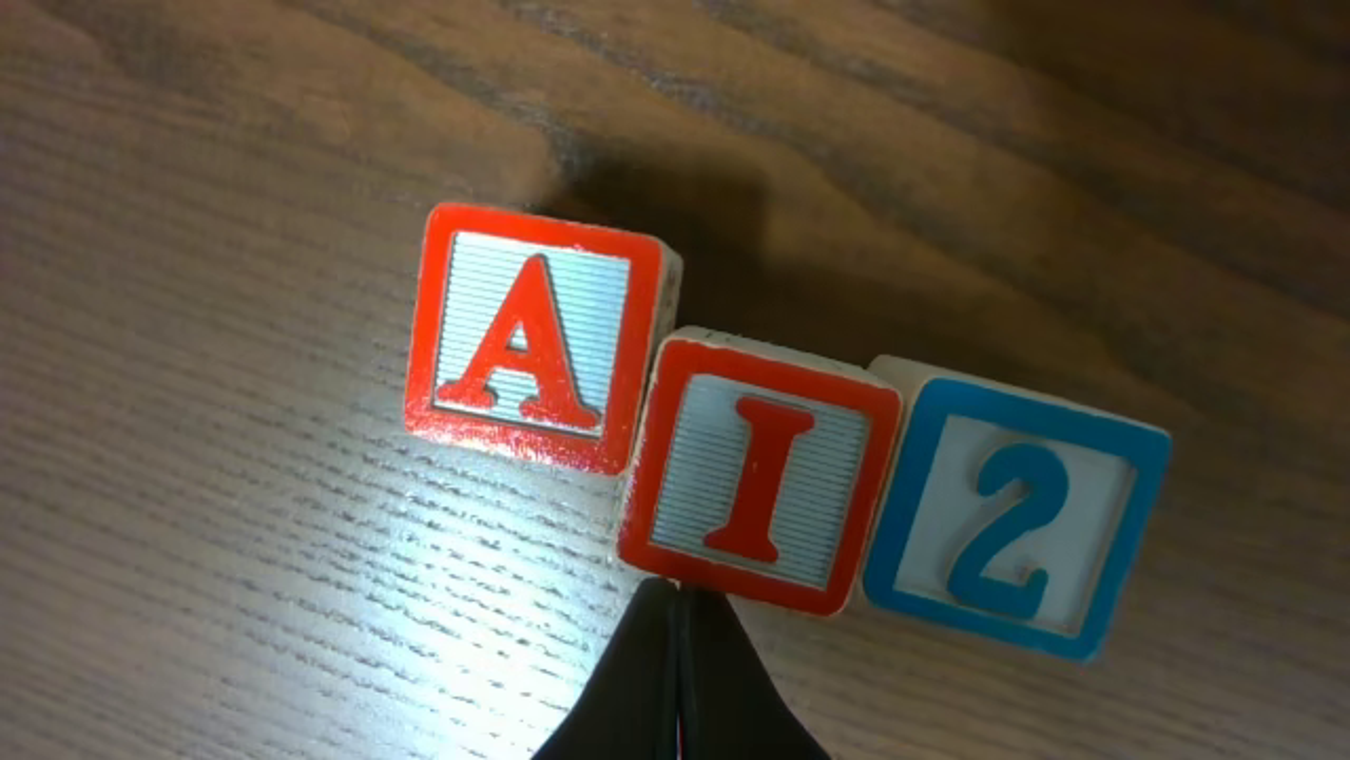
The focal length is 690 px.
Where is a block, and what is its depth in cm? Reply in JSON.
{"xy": [545, 292], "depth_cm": 8.3}
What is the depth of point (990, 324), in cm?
10.8
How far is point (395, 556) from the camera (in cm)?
12.2
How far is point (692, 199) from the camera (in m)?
0.110
